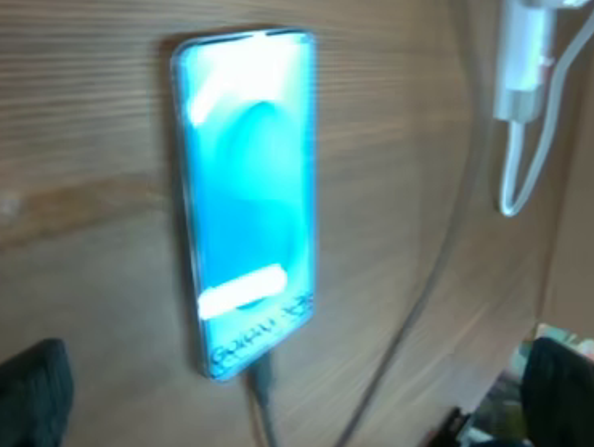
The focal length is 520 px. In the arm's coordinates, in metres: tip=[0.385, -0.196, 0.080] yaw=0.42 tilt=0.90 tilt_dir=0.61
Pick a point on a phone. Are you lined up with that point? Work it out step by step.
Phone: at (244, 73)
Spot straight below the gripper: (39, 227)
Gap right in the picture ≈ 0.078 m
Gap up in the picture ≈ 0.041 m
Picture right, in the arm's axes = (cos(yaw), sin(yaw)) = (cos(0.42), sin(0.42)) = (0.913, 0.408)
Picture up, in the arm's axes = (-sin(yaw), cos(yaw)) = (-0.408, 0.913)
Move = gap right * picture right + gap up * picture up = 0.078 * (0.913, 0.408) + 0.041 * (-0.408, 0.913) = (0.054, 0.069) m
Target = tip + move = (0.385, -0.196) + (0.054, 0.069) = (0.439, -0.127) m
Distance to move = sqrt(0.054^2 + 0.069^2) = 0.088 m
Lined up (within 0.02 m)? 0.088 >= 0.02, so no
